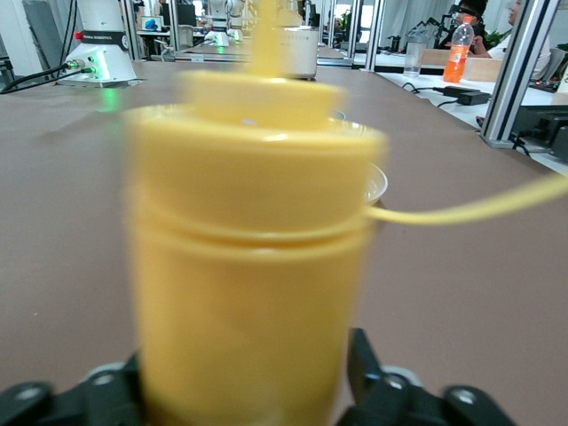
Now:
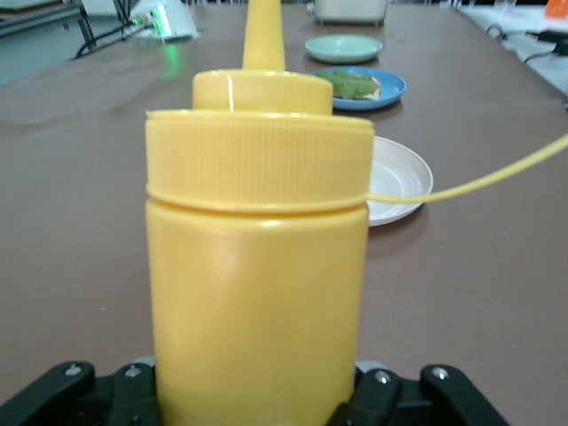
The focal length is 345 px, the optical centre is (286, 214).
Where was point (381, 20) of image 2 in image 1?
[312, 77]
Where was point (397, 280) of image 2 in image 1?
[367, 263]
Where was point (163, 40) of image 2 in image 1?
[101, 84]
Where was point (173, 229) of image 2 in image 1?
moved
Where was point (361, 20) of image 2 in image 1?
[295, 76]
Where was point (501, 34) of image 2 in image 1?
[414, 89]
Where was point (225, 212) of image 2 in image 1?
moved
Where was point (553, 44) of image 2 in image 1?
[455, 97]
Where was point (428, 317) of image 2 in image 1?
[404, 291]
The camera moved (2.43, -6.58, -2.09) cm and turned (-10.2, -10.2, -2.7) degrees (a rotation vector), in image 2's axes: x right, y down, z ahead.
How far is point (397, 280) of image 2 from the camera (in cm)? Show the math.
Match in image 1: (367, 263)
Lens distortion: small
With the camera's turn undone = (367, 263) rotated by (10.2, 10.2, 2.7) degrees = (433, 208)
Parallax in y = 208 - 280 = -72 px
Pixels from centre = 208 - 214 = -6 px
Depth = (focal length × move down - pixels from centre × move ahead) / parallax = (345 × (-6.58) - (-6) × (-2.09)) / (-72) = (-2270.1 - 12.54) / (-72) = -2282.64 / (-72) = 31.7 cm
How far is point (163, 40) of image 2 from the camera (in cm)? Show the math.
Match in image 1: (101, 84)
Lens distortion: small
With the camera's turn undone = (101, 84) rotated by (10.2, 10.2, 2.7) degrees = (169, 14)
Parallax in y = 14 - 40 = -26 px
Pixels from centre = 14 - 214 = -200 px
Depth = (focal length × move down - pixels from centre × move ahead) / parallax = (345 × (-6.58) - (-200) × (-2.09)) / (-26) = (-2270.1 - 418) / (-26) = -2688.1 / (-26) = 103.4 cm
